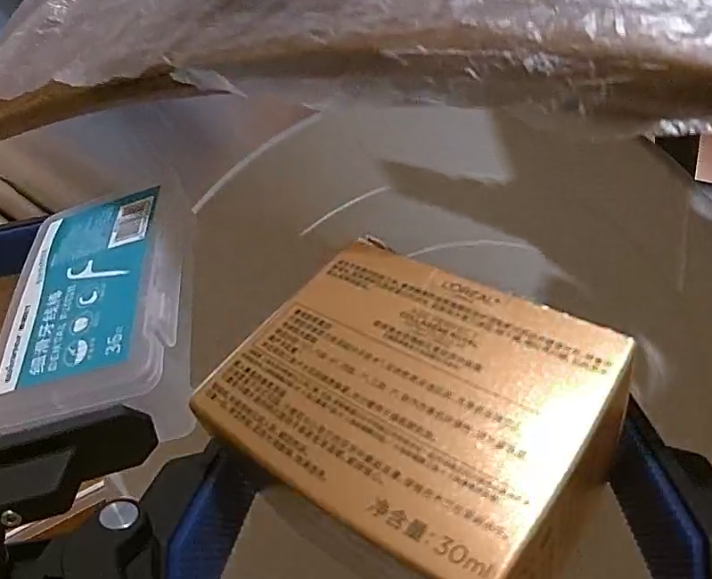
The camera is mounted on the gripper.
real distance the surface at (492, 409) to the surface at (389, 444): 1.5 cm.
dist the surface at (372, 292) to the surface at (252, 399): 2.6 cm.
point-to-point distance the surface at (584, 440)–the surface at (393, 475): 2.5 cm.
